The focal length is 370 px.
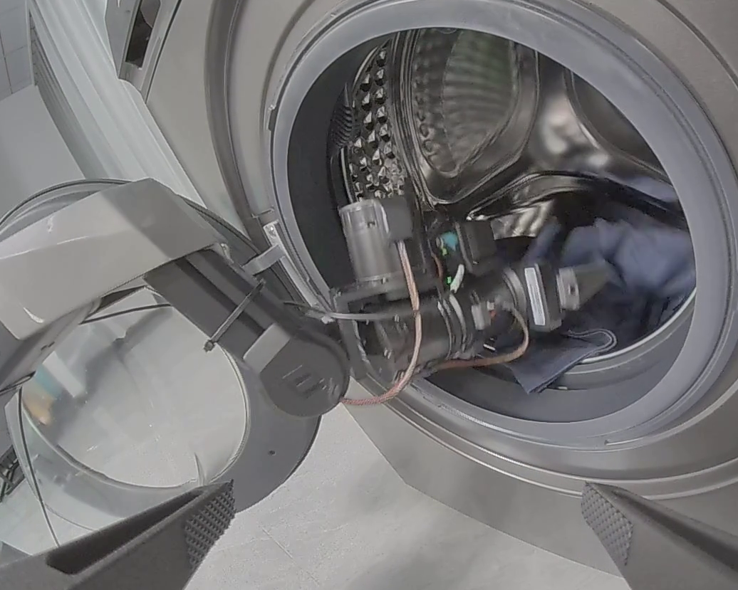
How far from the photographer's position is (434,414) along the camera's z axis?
36.6 centimetres

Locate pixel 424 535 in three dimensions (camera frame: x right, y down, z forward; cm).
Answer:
(8.7, 40.0, 54.0)

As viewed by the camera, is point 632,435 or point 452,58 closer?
point 632,435

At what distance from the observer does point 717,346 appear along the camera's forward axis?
12.5cm

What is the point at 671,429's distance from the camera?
0.17m

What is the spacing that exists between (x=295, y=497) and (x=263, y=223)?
0.65m

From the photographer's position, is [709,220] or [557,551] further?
[557,551]

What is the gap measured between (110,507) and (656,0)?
65.3cm

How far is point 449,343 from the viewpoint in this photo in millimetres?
236

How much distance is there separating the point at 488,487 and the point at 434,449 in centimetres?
8.0

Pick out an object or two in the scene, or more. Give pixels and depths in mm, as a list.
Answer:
- grey rubber seal [714,169]: 94 mm

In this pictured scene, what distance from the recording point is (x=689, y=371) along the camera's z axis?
0.466ft

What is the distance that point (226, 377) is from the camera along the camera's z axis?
14.89 inches

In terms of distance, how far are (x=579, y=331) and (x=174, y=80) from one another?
44.2 centimetres

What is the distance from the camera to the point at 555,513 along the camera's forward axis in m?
0.32

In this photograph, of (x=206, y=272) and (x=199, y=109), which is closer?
(x=206, y=272)

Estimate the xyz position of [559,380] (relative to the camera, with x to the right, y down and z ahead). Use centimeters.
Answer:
(16.5, 7.5, 29.2)

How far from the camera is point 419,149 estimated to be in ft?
1.77
